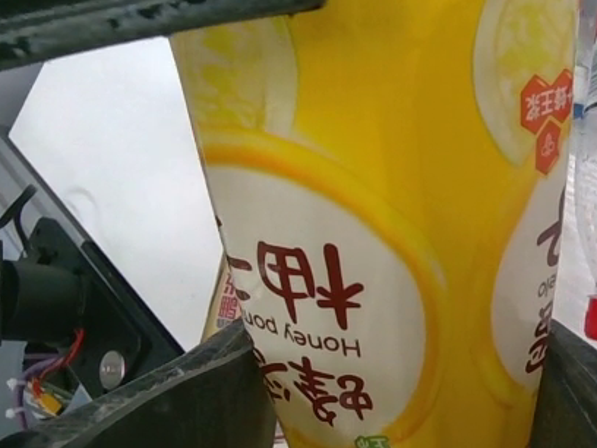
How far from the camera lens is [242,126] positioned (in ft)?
0.296

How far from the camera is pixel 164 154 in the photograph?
546mm

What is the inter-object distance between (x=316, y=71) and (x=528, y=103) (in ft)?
0.097

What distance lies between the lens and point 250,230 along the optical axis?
98 mm

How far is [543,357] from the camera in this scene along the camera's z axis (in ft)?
0.361

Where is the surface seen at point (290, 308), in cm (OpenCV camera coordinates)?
(-0.1, 1.3, 10.0)

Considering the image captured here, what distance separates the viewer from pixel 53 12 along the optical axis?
0.067 meters

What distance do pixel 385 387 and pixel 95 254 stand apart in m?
0.512

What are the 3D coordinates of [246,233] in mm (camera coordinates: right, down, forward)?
(-7, 2, 99)

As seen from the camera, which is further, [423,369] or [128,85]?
[128,85]

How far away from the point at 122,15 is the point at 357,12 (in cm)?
2.7

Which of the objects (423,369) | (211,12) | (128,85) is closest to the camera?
(211,12)

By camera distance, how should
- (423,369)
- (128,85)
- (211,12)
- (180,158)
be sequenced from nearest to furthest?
(211,12) → (423,369) → (180,158) → (128,85)

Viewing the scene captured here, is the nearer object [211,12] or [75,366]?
[211,12]

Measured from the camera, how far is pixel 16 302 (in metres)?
0.508

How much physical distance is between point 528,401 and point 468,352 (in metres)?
0.022

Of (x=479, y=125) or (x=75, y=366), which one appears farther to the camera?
(x=75, y=366)

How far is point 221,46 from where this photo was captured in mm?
87

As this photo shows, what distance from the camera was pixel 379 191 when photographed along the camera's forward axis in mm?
87

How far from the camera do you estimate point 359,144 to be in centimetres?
8.4

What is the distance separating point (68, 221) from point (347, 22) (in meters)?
0.579

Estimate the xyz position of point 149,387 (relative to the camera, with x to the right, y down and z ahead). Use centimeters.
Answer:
(-2.2, 2.5, 9.9)
